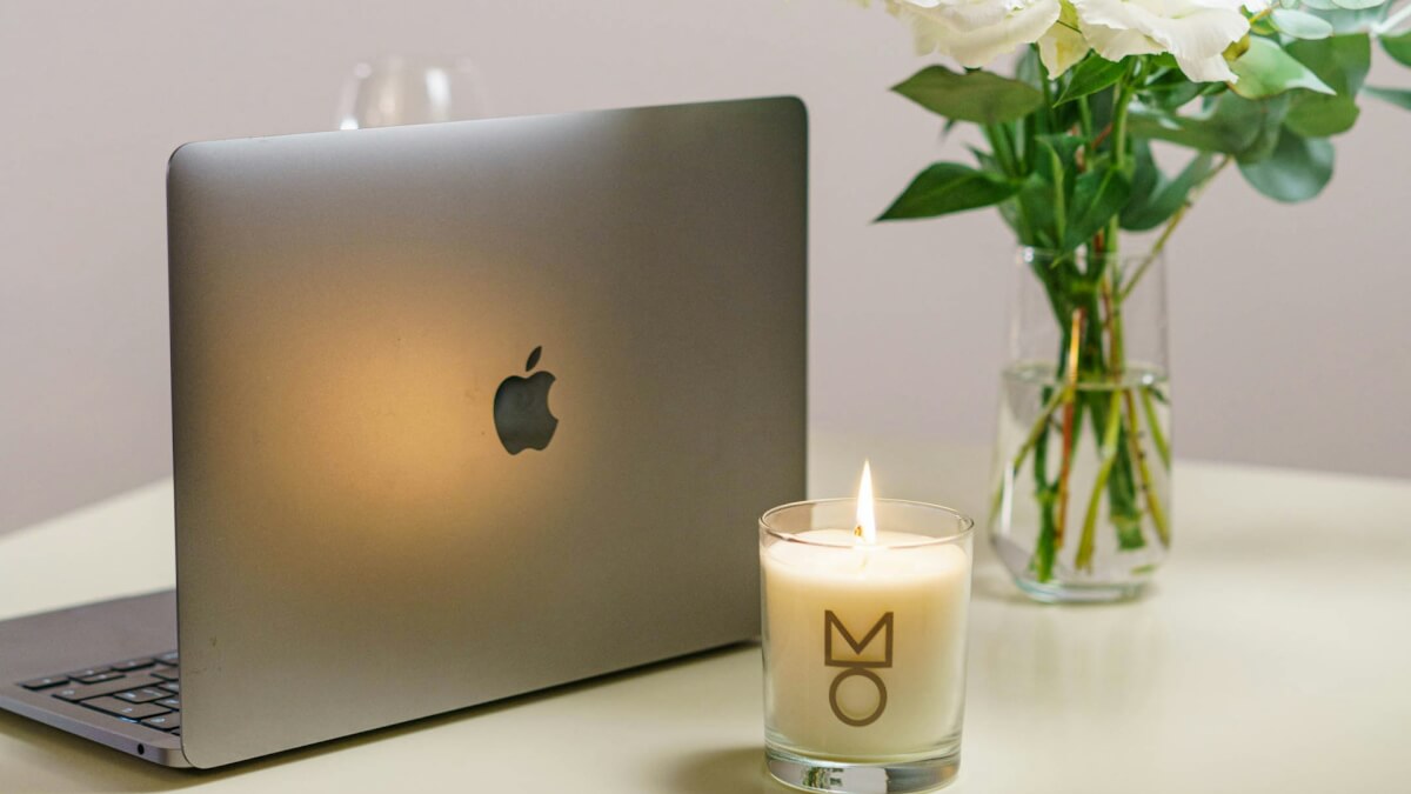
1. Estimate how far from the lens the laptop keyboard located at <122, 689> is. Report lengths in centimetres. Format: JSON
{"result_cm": 97.4}
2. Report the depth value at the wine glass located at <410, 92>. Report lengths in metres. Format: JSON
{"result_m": 1.409}
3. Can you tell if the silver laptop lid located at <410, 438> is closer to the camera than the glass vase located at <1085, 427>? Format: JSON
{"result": true}
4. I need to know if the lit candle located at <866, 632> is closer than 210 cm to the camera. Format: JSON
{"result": true}
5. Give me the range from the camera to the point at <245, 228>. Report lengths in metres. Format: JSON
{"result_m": 0.891}
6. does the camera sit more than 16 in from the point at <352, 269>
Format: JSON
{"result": true}
